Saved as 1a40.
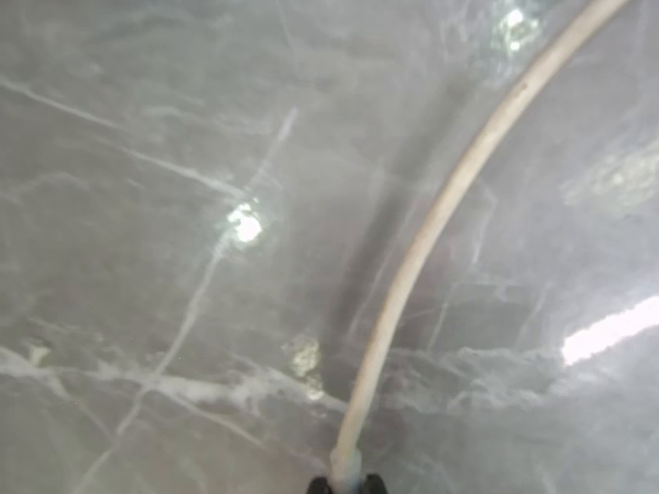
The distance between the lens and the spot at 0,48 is eleven centimetres.
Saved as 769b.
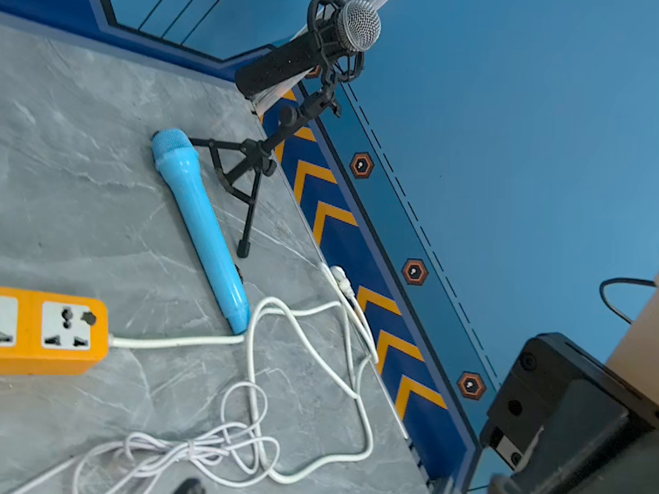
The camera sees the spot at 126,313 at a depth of forty-two centimetres.
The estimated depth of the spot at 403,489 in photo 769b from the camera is sixty-three centimetres.
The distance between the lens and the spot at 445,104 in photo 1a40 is nine centimetres.
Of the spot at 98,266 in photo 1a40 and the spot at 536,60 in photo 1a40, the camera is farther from the spot at 98,266 in photo 1a40.
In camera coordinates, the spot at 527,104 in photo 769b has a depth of sixty-three centimetres.
